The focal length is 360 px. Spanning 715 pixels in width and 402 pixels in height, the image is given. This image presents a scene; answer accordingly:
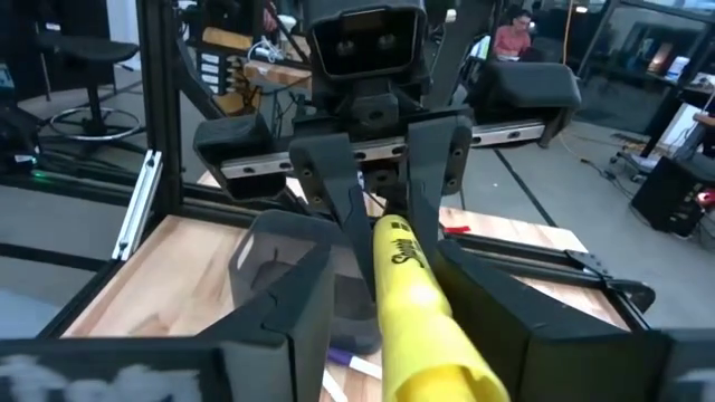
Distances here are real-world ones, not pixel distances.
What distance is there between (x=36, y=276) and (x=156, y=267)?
1369 mm

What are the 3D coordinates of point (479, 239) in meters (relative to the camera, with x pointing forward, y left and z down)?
(0.638, -0.218, 0.074)

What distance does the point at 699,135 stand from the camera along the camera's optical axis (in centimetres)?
297.5

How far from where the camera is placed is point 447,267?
9.4cm

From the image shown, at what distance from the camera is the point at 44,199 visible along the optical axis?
613 millimetres

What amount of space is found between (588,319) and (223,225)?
56.0 cm

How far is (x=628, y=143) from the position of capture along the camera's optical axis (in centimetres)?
432.3

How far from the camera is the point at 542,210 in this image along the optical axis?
274.1 cm

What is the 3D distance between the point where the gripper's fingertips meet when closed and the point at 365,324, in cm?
30.0

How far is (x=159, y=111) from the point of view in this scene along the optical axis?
18.64 inches

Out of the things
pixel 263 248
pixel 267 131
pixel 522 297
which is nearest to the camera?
pixel 522 297

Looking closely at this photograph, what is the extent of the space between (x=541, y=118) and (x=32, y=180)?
0.687 m

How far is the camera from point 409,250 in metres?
0.113

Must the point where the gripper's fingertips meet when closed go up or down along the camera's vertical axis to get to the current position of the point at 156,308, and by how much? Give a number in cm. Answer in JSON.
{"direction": "down", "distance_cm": 10.9}

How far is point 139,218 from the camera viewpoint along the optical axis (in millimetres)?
481

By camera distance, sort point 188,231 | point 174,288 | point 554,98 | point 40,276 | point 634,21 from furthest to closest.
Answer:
point 634,21, point 40,276, point 188,231, point 174,288, point 554,98

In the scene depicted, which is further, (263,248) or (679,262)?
(679,262)

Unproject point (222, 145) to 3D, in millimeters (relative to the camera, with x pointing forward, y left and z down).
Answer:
(178, 65, -25)

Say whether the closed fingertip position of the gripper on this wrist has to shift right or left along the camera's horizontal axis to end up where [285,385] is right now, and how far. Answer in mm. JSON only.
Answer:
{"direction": "left", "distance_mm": 22}

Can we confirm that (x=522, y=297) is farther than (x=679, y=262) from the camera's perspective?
No

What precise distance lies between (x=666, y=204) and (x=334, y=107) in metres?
3.578

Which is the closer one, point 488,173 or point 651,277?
point 651,277

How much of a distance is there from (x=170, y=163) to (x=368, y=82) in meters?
0.429

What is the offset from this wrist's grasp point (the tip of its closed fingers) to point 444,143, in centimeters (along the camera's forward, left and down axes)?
(5.8, -3.0, -4.3)

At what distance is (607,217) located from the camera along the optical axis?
289.7 centimetres

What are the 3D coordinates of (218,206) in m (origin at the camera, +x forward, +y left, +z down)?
(0.581, 0.220, 0.014)

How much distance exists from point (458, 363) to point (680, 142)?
4.295m
